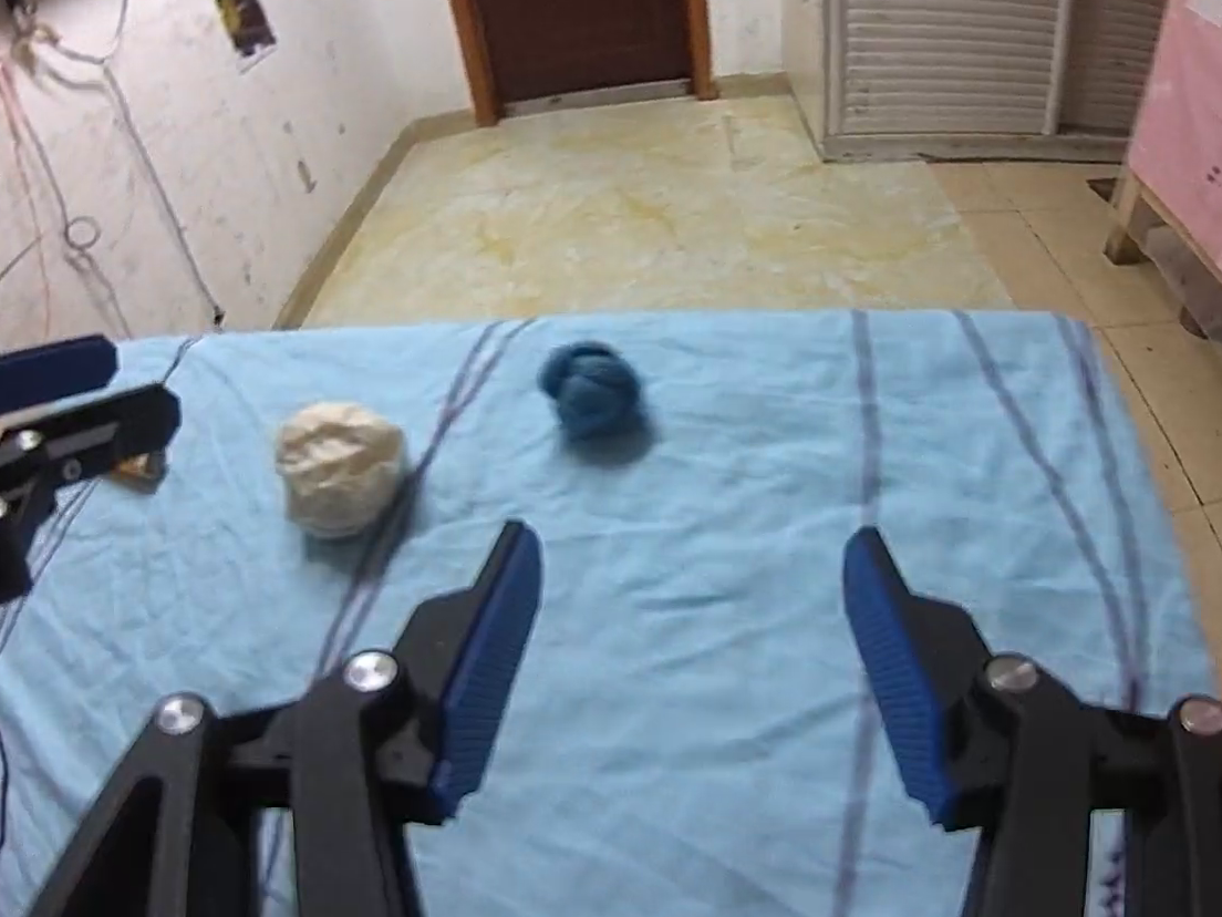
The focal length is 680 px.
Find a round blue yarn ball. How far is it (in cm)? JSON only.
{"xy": [593, 390], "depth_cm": 23.7}
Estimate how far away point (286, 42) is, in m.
1.484
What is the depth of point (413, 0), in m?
2.015
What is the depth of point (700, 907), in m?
0.133
